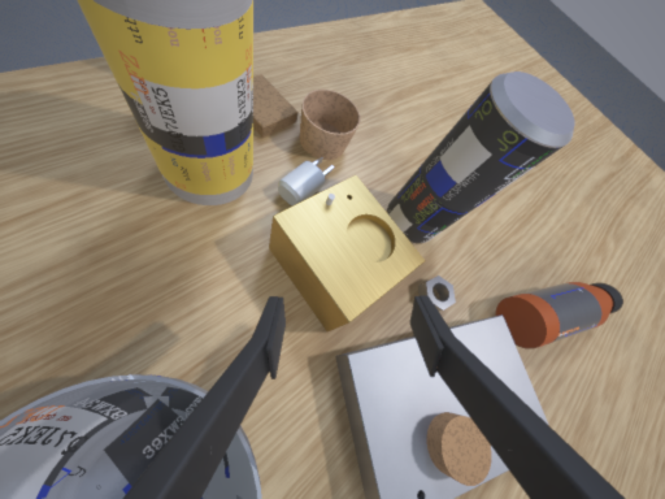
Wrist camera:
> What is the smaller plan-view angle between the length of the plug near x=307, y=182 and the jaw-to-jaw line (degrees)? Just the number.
50
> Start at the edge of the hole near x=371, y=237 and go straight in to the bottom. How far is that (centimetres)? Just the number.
0.7
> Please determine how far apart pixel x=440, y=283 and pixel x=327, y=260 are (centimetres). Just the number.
11.7
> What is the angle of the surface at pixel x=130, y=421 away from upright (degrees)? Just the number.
47
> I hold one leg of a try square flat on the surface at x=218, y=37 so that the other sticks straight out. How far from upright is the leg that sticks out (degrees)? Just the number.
90
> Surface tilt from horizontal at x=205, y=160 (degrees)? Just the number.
90
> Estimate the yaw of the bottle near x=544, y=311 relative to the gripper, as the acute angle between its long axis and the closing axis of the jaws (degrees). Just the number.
13
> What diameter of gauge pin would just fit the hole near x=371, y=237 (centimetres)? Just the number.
3.5
